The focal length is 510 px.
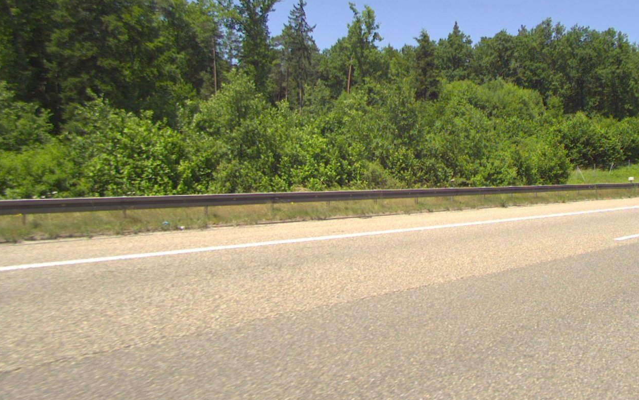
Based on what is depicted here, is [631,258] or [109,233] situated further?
[109,233]

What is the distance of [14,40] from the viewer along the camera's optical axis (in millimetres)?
55087

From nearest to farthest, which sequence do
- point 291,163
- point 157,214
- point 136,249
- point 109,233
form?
point 136,249
point 109,233
point 157,214
point 291,163

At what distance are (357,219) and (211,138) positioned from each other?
23.9 ft

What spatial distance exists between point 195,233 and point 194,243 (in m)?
1.52

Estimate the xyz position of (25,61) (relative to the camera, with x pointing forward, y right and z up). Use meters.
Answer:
(50.15, -27.54, 12.66)

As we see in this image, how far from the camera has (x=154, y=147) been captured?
55.5 feet

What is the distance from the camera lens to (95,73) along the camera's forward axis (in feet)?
149

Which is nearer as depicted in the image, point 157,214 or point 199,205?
point 157,214

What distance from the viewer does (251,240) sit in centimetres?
1017

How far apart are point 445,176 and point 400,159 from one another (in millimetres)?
3442

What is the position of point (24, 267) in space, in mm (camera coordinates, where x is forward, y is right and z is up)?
(7691, -4131, -895)

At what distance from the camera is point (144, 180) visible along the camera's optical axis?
16.4 meters

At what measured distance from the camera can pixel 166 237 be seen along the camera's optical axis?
1058 centimetres

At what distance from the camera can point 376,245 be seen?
31.3 ft

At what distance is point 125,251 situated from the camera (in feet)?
29.3

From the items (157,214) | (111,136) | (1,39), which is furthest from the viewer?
(1,39)

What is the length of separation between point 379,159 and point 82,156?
11565 mm

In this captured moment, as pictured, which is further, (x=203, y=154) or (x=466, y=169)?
(x=466, y=169)

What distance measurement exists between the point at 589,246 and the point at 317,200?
8.74 meters

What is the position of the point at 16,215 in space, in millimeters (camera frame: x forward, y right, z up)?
(11632, -6439, -287)

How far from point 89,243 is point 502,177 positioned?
22.2m

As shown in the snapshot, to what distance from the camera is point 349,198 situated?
1721 centimetres
